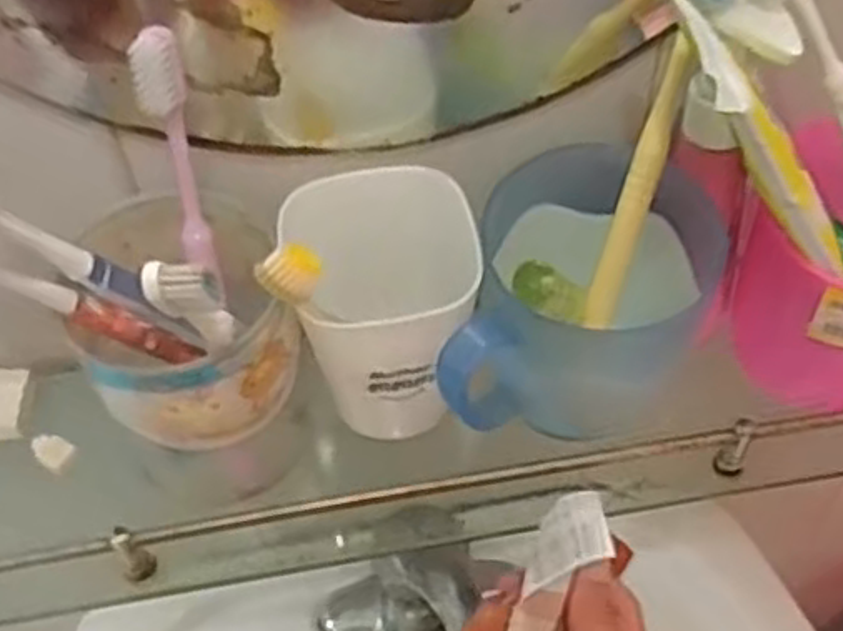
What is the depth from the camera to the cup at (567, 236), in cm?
39.7
